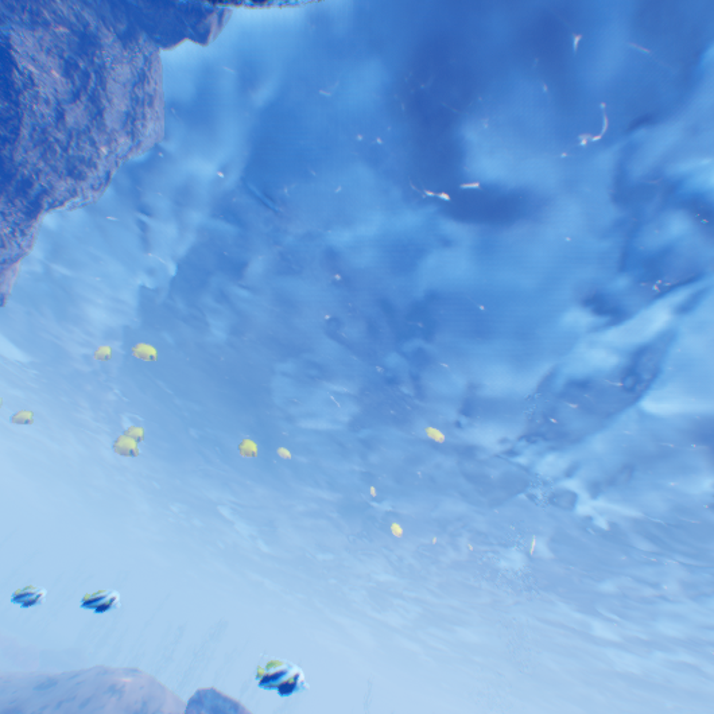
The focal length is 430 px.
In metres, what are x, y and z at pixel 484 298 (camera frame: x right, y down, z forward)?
(2.93, -1.31, 10.17)

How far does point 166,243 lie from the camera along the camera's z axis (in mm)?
12851

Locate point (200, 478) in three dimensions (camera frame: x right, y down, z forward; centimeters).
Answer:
(-1020, 798, 2724)

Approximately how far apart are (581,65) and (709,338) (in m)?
5.86

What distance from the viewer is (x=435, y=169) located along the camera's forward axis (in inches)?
339

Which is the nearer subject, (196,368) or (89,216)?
(89,216)

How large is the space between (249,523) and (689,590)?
25.0 metres

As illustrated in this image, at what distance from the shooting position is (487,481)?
15.4 metres

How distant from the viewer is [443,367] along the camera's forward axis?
12.2 meters

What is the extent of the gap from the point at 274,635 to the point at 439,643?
5386 cm

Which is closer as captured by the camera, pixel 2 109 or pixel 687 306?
pixel 2 109

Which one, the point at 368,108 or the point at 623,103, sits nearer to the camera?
the point at 623,103

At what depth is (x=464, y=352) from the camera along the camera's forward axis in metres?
11.5

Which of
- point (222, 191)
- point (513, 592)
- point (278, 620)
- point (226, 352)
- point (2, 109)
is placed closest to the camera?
point (2, 109)

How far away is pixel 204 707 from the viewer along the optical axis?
7884 millimetres

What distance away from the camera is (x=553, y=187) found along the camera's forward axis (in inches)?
318

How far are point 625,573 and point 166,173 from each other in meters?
20.5

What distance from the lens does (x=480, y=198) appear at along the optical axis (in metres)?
8.67

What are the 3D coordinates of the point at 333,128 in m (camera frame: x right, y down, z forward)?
(-0.48, -4.44, 8.79)

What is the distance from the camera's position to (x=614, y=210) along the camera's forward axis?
26.1 feet

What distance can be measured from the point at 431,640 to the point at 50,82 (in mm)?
41053

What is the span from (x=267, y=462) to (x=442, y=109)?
17.7 metres

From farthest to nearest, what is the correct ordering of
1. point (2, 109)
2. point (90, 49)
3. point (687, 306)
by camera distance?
1. point (687, 306)
2. point (90, 49)
3. point (2, 109)
